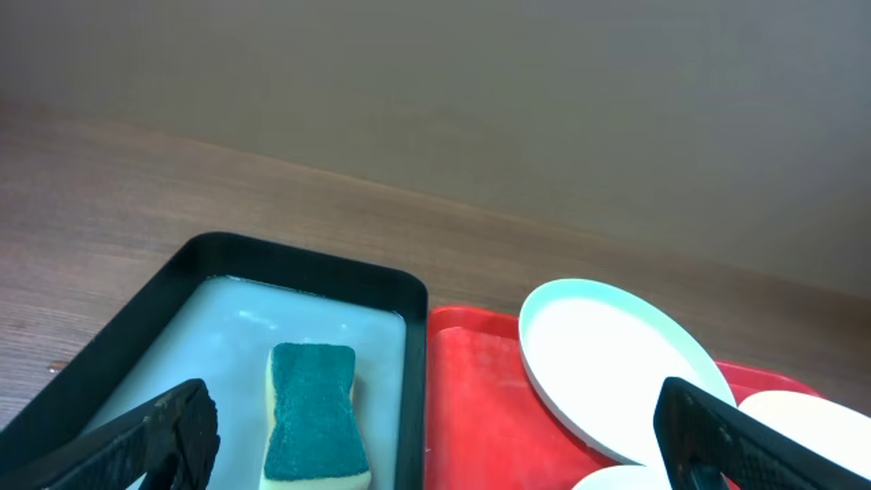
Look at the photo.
1. Which half of the photo could be discarded by mistake without losing the part of the black tray located at (219, 253), right or left?
Right
2. Pulling the black tray located at (219, 253) toward the side edge of the photo it's closest to: left or right?
Left
